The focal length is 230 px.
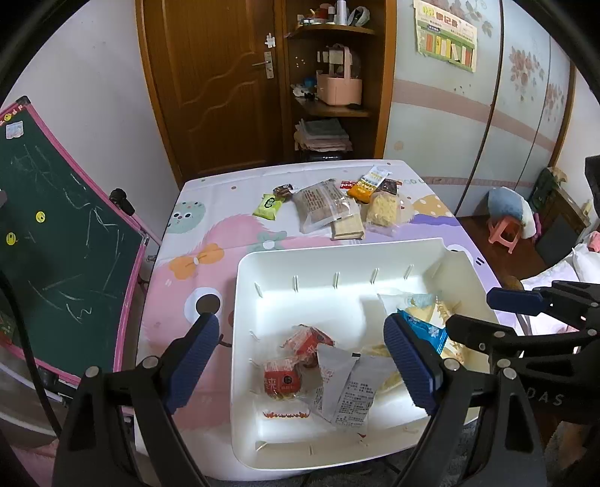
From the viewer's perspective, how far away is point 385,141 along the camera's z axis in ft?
3.08

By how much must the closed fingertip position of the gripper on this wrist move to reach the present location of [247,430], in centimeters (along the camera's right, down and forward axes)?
(-5.1, 14.5, 4.9)

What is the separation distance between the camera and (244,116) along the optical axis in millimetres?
1301

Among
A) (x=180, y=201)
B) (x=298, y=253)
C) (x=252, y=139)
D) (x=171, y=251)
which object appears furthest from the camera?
(x=252, y=139)

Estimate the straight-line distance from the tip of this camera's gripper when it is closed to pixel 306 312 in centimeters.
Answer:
19.3

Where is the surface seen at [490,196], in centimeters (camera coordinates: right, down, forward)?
(136.0, -41.0, 117.6)

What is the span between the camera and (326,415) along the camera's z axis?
190mm

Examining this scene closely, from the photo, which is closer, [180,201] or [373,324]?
[373,324]

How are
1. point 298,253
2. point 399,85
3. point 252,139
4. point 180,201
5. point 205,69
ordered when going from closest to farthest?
point 298,253 < point 180,201 < point 399,85 < point 205,69 < point 252,139

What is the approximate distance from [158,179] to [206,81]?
0.71 meters

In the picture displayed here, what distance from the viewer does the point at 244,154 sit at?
1.52 m

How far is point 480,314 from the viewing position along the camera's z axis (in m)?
0.23

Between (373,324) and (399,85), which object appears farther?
(399,85)

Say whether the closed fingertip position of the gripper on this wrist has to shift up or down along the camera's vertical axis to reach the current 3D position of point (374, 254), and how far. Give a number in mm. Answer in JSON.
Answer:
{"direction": "up", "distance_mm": 34}

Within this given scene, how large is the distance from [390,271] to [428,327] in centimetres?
12.0

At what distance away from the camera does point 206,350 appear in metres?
0.09

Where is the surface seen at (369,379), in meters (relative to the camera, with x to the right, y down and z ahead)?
(0.070, 0.124, 0.197)

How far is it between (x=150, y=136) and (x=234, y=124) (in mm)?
572

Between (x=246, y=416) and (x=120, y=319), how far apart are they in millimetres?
467

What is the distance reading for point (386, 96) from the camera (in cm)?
74.6

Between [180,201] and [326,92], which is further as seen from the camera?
[326,92]

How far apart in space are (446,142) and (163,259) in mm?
1348

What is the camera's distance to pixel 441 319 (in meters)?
0.26

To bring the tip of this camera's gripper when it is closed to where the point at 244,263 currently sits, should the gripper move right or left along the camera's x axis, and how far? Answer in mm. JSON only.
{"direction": "left", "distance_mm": 66}

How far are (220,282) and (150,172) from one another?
1.24 meters

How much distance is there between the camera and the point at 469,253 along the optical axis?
375mm

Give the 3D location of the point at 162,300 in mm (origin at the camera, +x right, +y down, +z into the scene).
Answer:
(-230, 79, 335)
